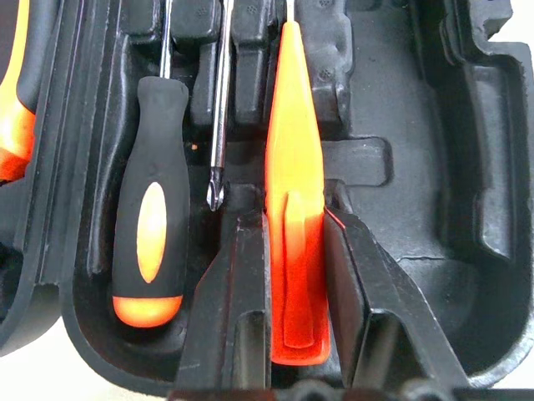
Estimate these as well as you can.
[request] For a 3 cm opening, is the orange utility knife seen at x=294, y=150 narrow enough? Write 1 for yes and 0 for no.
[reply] 1
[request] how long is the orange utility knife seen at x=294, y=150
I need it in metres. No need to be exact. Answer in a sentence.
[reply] The physical length of the orange utility knife seen at x=294, y=150 comes to roughly 0.11 m.
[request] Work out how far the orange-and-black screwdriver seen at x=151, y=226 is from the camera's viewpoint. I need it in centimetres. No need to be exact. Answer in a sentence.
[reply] The camera sees the orange-and-black screwdriver seen at x=151, y=226 at a depth of 10 cm.
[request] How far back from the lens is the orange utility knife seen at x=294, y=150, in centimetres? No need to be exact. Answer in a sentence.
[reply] The orange utility knife seen at x=294, y=150 lies at roughly 9 cm from the camera.
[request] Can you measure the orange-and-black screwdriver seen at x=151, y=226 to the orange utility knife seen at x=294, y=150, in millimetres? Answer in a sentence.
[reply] From the orange-and-black screwdriver seen at x=151, y=226 to the orange utility knife seen at x=294, y=150 it is 49 mm.
